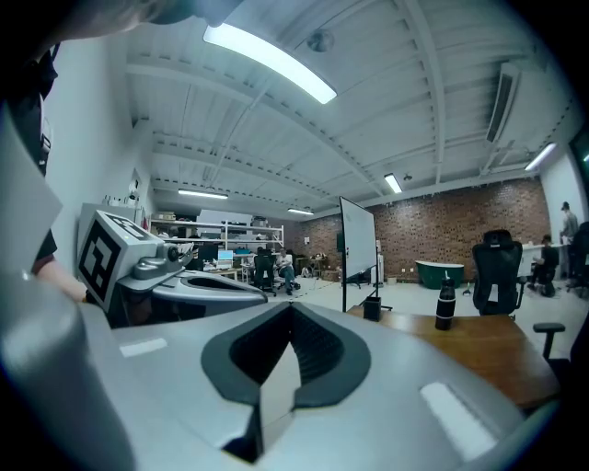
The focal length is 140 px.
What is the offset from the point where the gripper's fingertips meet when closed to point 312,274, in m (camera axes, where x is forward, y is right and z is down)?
(5.327, 0.782, 1.586)

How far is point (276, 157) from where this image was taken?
2.53 m

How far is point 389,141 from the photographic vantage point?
1.92 metres

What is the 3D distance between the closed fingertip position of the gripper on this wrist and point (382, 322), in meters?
0.85

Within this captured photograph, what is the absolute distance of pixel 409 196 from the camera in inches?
133.60

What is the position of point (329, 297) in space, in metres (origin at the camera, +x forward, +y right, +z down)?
(3.071, 0.872, 1.514)

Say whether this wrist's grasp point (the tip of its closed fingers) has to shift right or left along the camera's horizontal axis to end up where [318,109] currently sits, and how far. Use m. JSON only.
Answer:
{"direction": "right", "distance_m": 0.351}

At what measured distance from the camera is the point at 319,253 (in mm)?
5477

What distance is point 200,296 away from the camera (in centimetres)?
9.9

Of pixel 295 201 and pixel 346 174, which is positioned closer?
pixel 346 174

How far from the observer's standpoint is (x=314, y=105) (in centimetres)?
140.1

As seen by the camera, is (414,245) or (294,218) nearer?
(414,245)

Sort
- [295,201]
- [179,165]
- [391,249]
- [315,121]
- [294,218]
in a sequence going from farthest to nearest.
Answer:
[294,218] → [295,201] → [391,249] → [179,165] → [315,121]

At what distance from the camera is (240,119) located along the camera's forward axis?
1.42 m

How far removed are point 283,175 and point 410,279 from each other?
456.2cm

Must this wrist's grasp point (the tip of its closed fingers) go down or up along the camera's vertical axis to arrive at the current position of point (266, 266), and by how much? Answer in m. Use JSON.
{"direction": "down", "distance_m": 0.692}

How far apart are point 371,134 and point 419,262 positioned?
10.464 ft

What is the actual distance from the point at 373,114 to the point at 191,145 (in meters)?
2.94

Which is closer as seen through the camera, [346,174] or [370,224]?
[370,224]

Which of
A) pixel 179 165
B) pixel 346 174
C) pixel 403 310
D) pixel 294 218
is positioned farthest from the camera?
pixel 294 218

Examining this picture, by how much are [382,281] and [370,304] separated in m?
3.84

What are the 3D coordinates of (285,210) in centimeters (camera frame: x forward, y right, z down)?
(556.2, -30.3, -96.7)

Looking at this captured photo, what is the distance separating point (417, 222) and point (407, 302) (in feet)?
7.88

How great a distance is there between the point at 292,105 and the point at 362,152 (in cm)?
164.9

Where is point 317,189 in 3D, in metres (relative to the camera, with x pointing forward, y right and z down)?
(4.081, 0.726, -1.343)

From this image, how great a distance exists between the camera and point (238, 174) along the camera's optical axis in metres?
3.04

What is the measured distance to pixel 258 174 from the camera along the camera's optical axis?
281.0 cm
